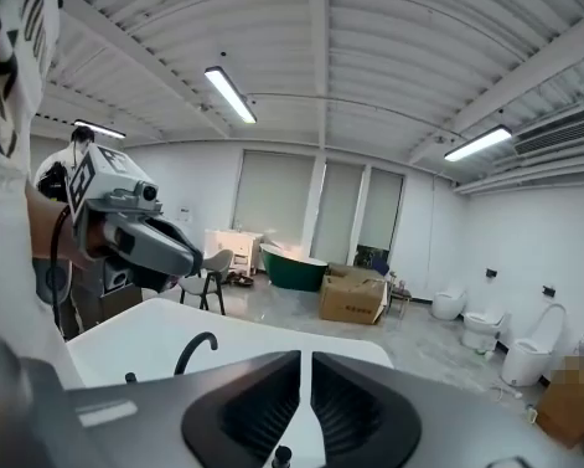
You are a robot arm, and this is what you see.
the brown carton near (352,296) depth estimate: 2.2 meters.
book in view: No.
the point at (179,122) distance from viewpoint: 3.7 meters.
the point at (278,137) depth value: 3.7 meters.
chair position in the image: (212,277)
